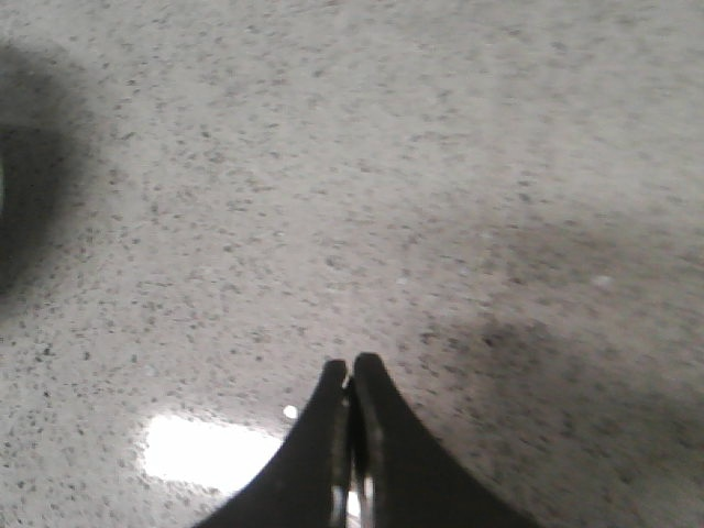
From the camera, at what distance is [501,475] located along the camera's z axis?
0.600ft

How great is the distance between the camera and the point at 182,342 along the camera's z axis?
210mm

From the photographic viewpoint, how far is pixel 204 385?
0.205m

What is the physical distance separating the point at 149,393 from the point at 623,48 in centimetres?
22.5

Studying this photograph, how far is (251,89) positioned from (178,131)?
0.036m

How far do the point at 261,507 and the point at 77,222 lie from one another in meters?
0.199

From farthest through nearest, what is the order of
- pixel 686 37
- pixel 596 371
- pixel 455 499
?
1. pixel 686 37
2. pixel 596 371
3. pixel 455 499

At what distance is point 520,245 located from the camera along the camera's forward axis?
19.9cm

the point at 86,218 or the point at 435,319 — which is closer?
the point at 435,319

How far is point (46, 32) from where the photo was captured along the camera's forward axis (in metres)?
0.255

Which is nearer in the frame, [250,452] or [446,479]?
[446,479]

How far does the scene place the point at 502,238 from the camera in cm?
20.1

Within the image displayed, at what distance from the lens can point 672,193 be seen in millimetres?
195

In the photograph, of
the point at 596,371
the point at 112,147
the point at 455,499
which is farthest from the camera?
the point at 112,147

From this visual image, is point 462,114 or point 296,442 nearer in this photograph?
point 296,442

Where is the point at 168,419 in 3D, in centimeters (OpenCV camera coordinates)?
(-6.7, 6.3, 20.4)

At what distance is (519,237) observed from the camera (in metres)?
0.200

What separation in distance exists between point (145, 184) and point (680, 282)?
0.680ft

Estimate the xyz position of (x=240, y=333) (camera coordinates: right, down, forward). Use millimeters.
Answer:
(-41, 32, 208)

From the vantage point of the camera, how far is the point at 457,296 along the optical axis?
19.9 cm

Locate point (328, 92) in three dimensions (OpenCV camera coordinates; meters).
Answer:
(-0.008, -0.066, 0.225)

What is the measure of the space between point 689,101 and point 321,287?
0.153 metres

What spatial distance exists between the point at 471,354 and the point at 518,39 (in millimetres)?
126
